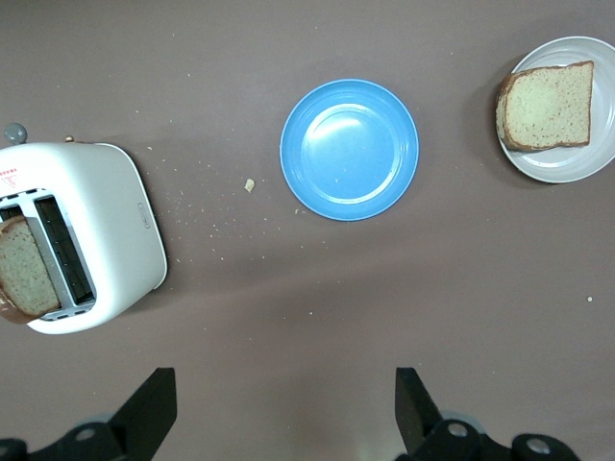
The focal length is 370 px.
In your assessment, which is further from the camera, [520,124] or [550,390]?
[550,390]

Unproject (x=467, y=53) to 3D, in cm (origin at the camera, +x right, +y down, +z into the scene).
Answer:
(22.5, -26.0, 53.0)

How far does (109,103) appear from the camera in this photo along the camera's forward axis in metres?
0.542

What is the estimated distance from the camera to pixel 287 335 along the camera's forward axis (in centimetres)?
61.4

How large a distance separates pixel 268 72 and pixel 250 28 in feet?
0.211

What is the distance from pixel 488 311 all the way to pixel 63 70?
29.38 inches

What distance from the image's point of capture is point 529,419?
643mm

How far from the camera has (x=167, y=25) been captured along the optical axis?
1.714ft

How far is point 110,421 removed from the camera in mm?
114

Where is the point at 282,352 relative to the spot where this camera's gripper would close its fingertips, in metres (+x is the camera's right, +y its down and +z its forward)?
(-0.038, 0.136, 0.456)

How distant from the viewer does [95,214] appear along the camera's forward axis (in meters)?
0.423

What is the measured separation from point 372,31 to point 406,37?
50mm

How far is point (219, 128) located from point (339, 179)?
7.60 inches

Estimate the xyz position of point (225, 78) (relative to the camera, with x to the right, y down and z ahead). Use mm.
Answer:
(-124, -226, 536)

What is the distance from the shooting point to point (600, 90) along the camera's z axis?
0.526 meters

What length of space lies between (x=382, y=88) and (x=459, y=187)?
190 mm

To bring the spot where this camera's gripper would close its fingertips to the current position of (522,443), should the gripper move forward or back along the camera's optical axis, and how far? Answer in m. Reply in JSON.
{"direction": "back", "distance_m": 0.068}

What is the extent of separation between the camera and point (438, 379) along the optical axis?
630 millimetres

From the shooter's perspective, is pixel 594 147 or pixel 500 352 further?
pixel 500 352

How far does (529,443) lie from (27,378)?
0.783 metres

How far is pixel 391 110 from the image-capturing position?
531mm

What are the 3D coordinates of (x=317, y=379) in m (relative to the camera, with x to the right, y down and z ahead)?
(0.011, 0.247, 0.630)

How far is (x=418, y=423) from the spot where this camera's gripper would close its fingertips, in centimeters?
6.6

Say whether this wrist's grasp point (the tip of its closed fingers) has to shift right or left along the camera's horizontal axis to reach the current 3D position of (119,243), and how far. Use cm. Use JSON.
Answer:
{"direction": "left", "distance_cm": 22.4}

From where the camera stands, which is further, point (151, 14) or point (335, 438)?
point (335, 438)
